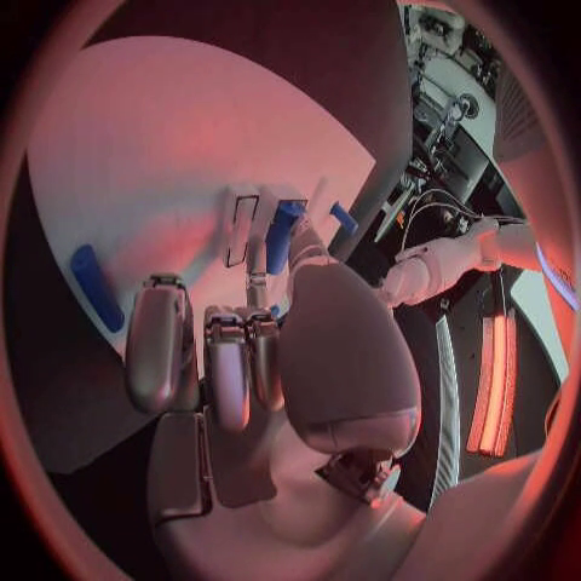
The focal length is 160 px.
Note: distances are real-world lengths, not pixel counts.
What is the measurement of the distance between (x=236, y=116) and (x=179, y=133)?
3.4cm

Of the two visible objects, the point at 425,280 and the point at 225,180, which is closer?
the point at 225,180

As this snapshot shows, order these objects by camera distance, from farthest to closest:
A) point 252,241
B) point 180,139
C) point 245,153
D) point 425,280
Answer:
point 425,280, point 252,241, point 245,153, point 180,139

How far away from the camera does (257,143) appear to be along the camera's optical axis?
0.093 m

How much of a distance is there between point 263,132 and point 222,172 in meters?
0.036

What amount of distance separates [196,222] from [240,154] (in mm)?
47

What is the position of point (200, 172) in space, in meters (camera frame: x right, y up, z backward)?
(-0.052, 0.056, -0.080)

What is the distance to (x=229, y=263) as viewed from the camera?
134mm

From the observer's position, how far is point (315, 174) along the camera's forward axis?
0.159m

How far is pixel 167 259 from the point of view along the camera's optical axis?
0.098 meters

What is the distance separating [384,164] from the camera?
0.292 metres

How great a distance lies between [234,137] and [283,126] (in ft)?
0.132

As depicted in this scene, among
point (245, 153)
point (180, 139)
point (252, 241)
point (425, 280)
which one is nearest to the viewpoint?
point (180, 139)

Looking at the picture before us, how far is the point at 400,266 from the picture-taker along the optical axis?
339 millimetres

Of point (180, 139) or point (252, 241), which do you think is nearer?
point (180, 139)

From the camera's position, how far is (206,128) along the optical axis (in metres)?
0.066

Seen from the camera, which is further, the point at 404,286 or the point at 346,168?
the point at 404,286

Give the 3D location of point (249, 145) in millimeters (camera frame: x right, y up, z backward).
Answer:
(-25, 77, -92)

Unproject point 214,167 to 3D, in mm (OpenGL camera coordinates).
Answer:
(-45, 61, -85)

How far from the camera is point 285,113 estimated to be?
90mm

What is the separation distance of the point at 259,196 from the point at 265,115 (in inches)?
1.83

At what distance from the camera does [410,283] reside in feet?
1.052

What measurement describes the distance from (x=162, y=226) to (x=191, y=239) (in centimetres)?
2.5
